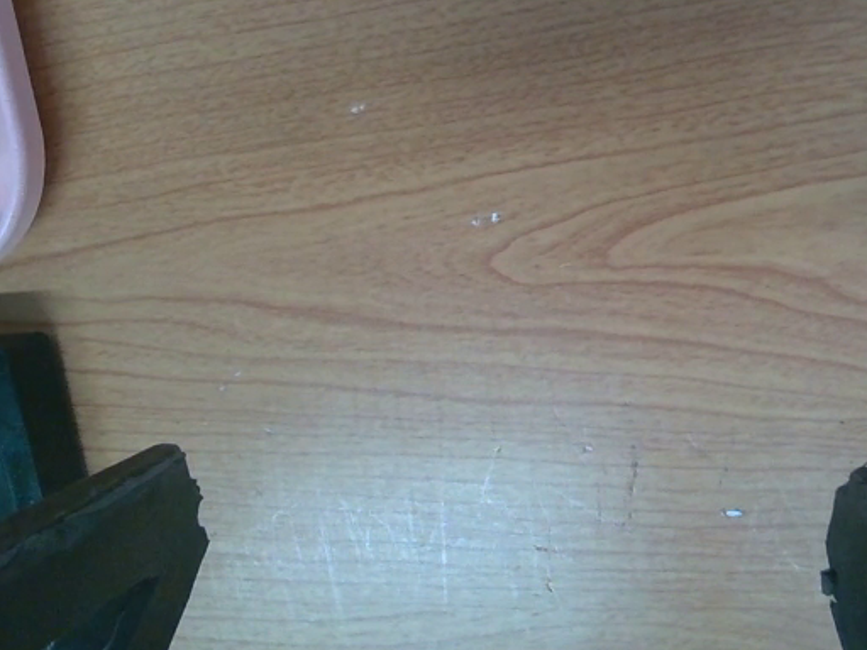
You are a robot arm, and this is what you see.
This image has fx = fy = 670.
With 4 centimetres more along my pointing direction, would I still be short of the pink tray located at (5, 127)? yes
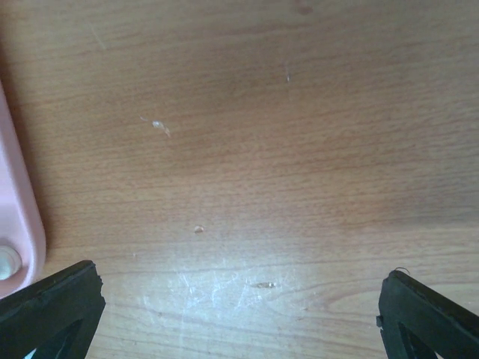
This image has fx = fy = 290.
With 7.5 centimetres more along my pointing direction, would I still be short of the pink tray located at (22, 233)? no
